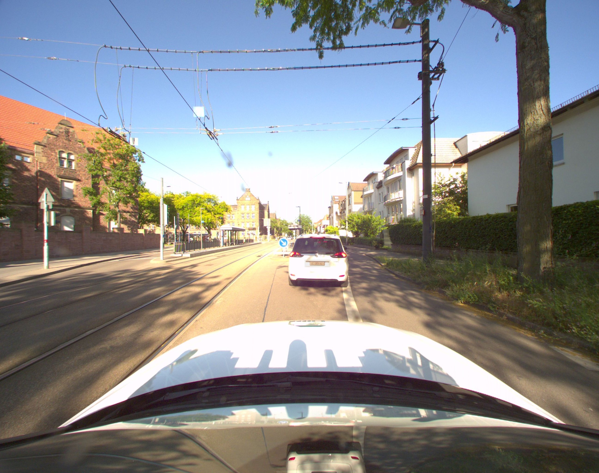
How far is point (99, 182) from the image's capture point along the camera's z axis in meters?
34.2

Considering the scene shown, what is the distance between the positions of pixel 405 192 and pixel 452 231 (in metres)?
14.6

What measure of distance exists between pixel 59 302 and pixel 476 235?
14.7 m

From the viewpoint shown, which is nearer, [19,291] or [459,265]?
[459,265]

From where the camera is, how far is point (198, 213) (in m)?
52.1

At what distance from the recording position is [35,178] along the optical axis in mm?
28518

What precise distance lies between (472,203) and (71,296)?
21964mm

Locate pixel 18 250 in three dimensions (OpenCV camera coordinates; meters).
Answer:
(-19.01, 0.99, 14.93)

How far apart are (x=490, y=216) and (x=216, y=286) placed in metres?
11.3

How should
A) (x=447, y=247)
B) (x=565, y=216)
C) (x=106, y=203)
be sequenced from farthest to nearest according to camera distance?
(x=106, y=203), (x=447, y=247), (x=565, y=216)

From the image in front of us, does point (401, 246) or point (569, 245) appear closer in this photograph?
point (569, 245)

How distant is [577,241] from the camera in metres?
6.49

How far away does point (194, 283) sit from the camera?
25.6 ft

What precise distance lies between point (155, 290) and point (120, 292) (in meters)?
0.90

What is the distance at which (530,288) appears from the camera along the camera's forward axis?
4.32 metres

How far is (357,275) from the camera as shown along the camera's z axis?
8.92 meters

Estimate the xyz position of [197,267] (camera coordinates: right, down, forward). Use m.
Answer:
(-5.52, 1.68, 11.65)

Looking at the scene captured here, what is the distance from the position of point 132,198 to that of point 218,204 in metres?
23.3

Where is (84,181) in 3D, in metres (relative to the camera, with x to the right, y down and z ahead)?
(-31.44, -7.57, 32.10)

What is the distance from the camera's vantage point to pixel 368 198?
125ft

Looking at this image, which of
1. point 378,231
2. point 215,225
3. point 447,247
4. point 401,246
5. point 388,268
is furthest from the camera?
point 215,225

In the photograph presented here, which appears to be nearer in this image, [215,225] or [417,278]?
[417,278]

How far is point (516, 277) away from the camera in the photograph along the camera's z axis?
4839mm
